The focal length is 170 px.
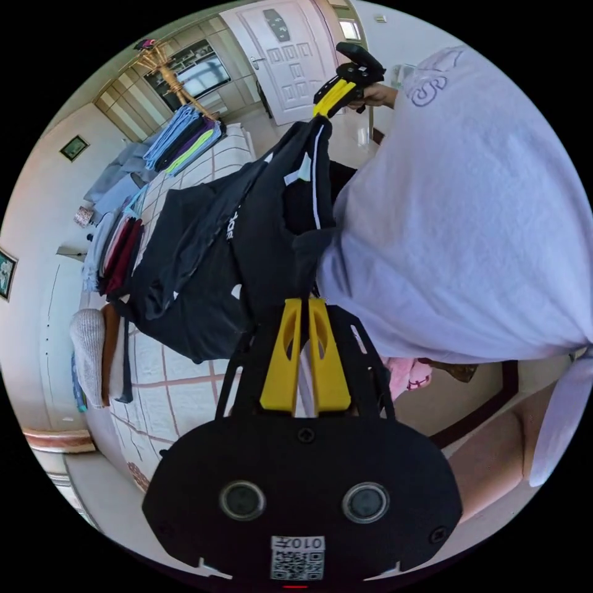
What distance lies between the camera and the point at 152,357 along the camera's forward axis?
1.489 feet

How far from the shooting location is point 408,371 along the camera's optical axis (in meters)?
0.345

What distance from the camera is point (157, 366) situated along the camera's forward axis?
0.441 m

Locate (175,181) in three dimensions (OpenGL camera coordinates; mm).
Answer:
(-748, 735, -731)

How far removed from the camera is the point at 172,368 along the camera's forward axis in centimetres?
42.0

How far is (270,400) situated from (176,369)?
0.518m

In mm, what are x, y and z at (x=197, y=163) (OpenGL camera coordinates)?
(-602, 827, -714)

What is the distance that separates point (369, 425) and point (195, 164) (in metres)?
1.266

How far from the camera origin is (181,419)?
0.379 metres

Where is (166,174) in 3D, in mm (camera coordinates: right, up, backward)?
(-985, 956, -833)

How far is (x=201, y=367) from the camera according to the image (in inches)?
15.38

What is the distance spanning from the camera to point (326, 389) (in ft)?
0.221

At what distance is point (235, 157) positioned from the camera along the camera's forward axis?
0.627 meters

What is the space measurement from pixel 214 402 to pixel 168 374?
20.7cm

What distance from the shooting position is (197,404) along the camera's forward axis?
371 millimetres

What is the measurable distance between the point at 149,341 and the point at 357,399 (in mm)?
706
